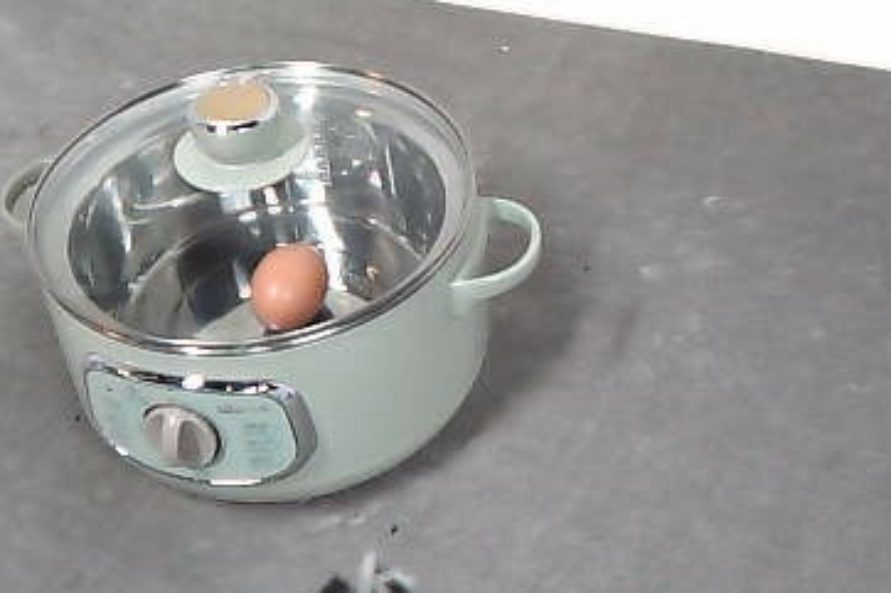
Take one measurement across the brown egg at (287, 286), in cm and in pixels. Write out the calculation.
Real span ≈ 4.2 cm
Edges: (252, 286), (326, 286)
Apparent span = 326 − 252 = 74 px
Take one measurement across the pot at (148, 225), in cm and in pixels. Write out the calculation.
Real span ≈ 22.7 cm
Edges: (68, 362), (479, 197)
Apparent span = √((479 − 68)² + (362 − 197)²) = 443 px
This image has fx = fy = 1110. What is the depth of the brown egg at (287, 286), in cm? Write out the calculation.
Depth = focal length × real span / apparent span = 1110 × 4.2 / 74 = 63.0 cm
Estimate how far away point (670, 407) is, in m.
0.639
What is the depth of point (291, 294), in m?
0.629
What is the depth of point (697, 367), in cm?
65.6
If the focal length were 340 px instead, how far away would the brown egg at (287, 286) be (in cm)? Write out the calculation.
Depth = focal length × real span / apparent span = 340 × 4.2 / 74 = 19.3 cm
